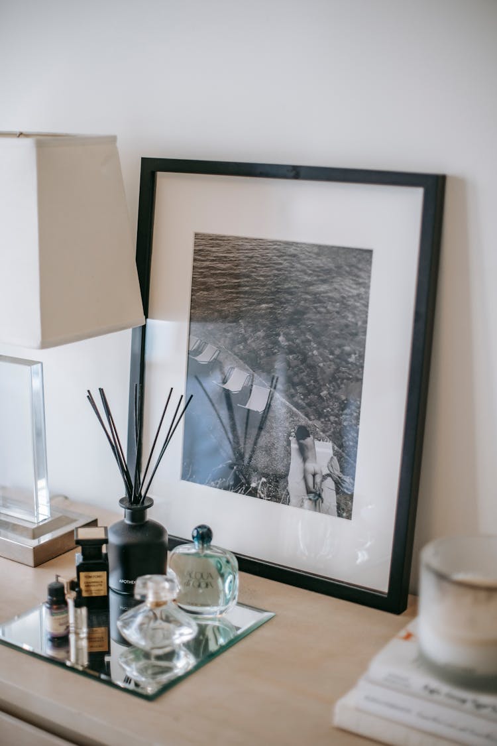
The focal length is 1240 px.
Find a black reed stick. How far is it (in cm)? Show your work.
Location: (116, 445)
Opposite edges: (136, 384), (138, 503)
Size in the image = sqrt((138 - 136)^2 + (503 - 384)^2) = 119 px
True size ≈ 14.7 cm
Distance from the camera = focal length * true size / size in the image = 1240 * 14.7 / 119 = 153.2 cm
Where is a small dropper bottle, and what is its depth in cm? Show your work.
Location: (55, 611)
Opposite edges: (55, 575), (55, 639)
Size in the image = 639 - 575 = 64 px
True size ≈ 7.3 cm
Distance from the camera = focal length * true size / size in the image = 1240 * 7.3 / 64 = 141.4 cm
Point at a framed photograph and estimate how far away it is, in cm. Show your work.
Location: (289, 363)
Opposite edges: (267, 166), (319, 591)
Size in the image = sqrt((319 - 267)^2 + (591 - 166)^2) = 428 px
True size ≈ 52.2 cm
Distance from the camera = focal length * true size / size in the image = 1240 * 52.2 / 428 = 151.2 cm
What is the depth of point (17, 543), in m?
1.586
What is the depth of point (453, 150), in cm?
140.7
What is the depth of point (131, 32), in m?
1.627
